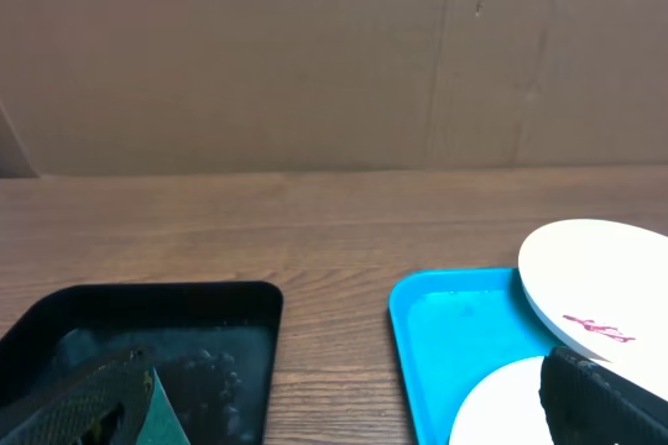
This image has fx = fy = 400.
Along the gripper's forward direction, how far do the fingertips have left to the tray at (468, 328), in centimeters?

18.6 cm forward.

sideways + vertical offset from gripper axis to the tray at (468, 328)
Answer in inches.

Move 3.9 in to the right and 5.9 in down.

